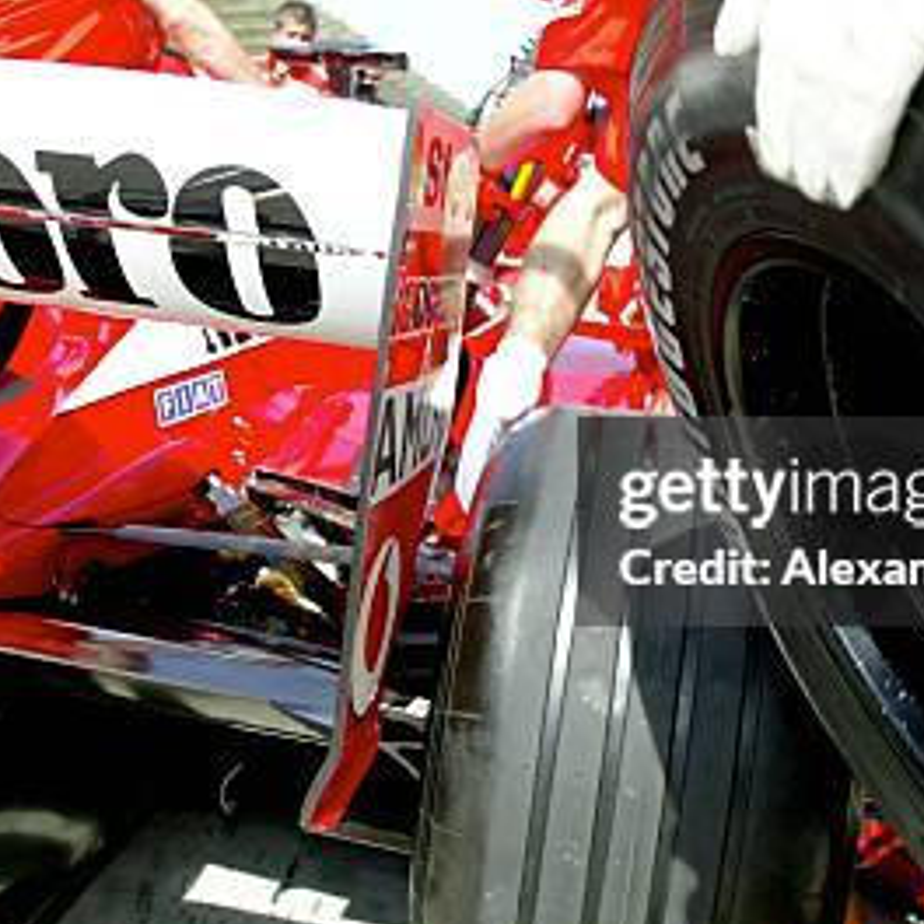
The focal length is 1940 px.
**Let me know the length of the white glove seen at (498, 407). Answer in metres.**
0.2 m

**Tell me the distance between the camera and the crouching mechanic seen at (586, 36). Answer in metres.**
2.5 m

